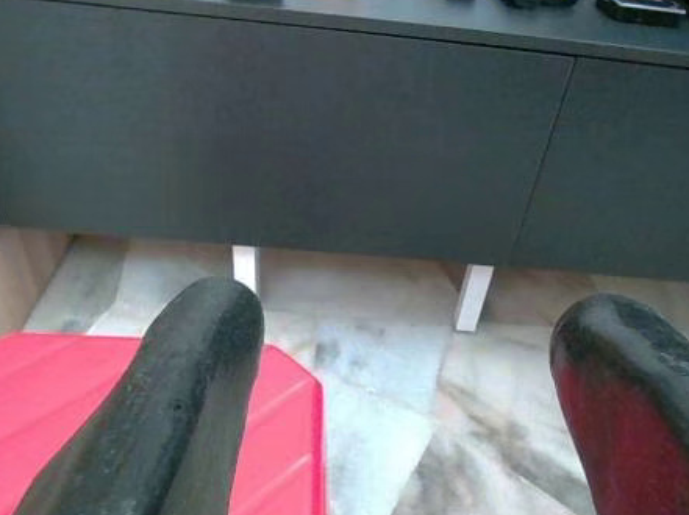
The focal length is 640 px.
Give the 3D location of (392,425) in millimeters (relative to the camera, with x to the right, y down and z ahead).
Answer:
(76, 263, 980)

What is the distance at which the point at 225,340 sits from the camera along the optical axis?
8.6 centimetres

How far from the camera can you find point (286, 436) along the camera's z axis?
420 millimetres

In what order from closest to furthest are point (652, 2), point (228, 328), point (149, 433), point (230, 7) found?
1. point (149, 433)
2. point (228, 328)
3. point (230, 7)
4. point (652, 2)

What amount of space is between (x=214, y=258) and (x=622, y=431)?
48.09 inches

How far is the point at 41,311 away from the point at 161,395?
3.828ft

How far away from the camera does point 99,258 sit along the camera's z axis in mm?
1239

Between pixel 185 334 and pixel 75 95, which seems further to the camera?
pixel 75 95

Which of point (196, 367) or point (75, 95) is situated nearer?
point (196, 367)

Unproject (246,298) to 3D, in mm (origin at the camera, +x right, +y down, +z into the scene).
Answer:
(-16, 7, 101)

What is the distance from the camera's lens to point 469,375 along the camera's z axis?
1072mm

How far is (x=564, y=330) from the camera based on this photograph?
9.9 centimetres

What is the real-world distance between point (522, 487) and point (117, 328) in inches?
28.20

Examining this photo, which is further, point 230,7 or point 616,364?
point 230,7

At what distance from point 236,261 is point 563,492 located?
630 mm

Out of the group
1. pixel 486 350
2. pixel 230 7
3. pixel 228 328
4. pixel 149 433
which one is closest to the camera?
pixel 149 433

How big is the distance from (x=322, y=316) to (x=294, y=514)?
0.795m

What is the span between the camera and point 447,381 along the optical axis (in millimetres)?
1060

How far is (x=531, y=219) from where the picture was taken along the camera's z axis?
907mm

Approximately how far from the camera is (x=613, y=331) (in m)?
0.086

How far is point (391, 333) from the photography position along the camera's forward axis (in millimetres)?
1142

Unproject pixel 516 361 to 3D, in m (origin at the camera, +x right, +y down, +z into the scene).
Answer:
(0.304, 0.184, 1.104)

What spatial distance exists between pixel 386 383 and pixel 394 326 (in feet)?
0.449
